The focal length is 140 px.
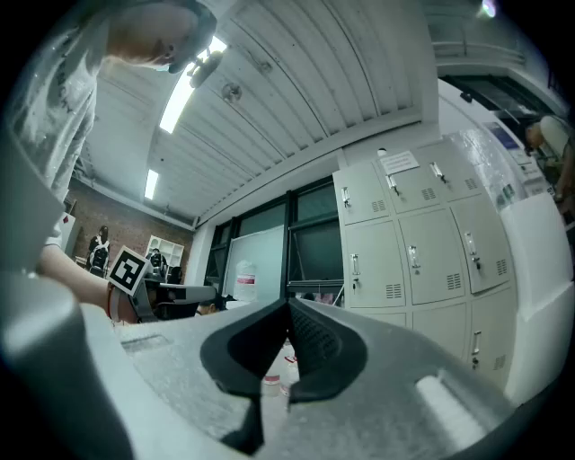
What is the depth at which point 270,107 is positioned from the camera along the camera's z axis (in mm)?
1299

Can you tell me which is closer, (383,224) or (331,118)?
(383,224)

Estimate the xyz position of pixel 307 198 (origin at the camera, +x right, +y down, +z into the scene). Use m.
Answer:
(0.343, -0.553, 2.222)

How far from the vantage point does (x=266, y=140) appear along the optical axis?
1746 mm

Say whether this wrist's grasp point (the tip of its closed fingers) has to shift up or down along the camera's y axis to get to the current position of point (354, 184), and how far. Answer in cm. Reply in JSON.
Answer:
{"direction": "up", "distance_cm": 36.1}

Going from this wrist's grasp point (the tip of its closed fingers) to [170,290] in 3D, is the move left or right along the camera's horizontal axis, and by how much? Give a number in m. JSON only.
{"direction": "left", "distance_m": 0.186}

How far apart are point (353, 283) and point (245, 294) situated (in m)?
1.202

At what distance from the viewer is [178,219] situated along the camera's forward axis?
3.671 m

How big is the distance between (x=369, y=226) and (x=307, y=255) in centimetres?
120.4

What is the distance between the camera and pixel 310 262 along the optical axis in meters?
1.758

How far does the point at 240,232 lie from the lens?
311.4cm

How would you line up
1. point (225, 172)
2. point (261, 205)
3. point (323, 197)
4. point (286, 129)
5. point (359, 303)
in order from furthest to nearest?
point (261, 205) > point (225, 172) > point (323, 197) > point (286, 129) > point (359, 303)

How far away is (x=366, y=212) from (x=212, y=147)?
2297mm

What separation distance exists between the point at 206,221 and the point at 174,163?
2057 mm

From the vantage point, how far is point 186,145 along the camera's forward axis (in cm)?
166.9

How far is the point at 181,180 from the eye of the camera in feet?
7.805

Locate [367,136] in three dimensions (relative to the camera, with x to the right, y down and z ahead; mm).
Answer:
(991, -1169, 1325)

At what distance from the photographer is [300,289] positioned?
5.137 feet

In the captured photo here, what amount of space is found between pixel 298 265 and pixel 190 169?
263.7cm

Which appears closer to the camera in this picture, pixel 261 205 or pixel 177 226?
pixel 261 205

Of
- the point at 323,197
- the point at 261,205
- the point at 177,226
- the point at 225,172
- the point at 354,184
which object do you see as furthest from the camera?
the point at 177,226

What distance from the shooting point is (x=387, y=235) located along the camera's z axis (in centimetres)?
60.4

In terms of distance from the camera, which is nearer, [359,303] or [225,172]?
[359,303]

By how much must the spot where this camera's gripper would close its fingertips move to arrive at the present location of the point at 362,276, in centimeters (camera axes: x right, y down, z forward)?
(38.8, 17.6, 51.3)

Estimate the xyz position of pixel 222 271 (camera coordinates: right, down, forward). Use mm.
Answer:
(-1422, 893, 2755)

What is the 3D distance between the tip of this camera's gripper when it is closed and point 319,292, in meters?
1.497

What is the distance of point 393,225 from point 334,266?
1.030 meters
